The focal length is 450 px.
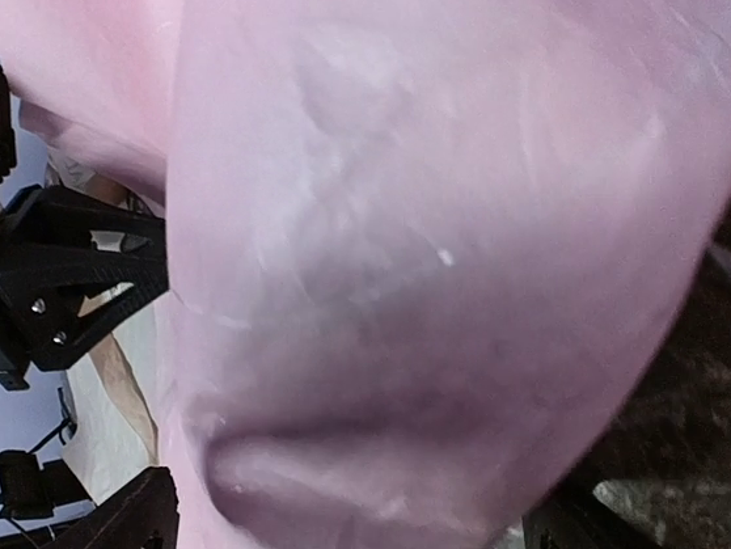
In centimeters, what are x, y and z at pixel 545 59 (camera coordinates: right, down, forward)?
(3.4, -4.0, 7.4)

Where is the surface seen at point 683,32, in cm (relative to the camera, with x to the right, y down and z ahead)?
(6.3, -4.7, 6.4)

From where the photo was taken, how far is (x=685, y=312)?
2.91 inches

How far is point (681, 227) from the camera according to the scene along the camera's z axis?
0.238 feet

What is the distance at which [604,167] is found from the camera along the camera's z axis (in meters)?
0.075

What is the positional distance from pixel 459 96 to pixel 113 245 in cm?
19.5

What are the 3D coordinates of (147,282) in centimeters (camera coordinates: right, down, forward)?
(-9.4, 0.4, 17.7)

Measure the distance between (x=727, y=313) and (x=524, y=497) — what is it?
0.205ft

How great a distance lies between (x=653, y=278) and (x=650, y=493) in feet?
0.158

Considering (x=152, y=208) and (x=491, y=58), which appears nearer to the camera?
(x=491, y=58)

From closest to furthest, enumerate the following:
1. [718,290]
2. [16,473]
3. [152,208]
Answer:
[718,290] < [152,208] < [16,473]

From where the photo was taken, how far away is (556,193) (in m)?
0.078

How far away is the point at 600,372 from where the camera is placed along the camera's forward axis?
0.085m

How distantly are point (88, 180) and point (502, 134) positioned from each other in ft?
0.959

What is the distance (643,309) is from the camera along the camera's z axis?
7.9 cm

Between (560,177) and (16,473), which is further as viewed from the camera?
(16,473)

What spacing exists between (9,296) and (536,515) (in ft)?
0.678

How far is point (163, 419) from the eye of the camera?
0.817 feet

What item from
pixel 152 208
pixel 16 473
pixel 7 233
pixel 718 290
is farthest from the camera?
pixel 16 473

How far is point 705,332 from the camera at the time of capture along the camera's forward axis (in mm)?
71

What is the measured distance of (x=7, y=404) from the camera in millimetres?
561
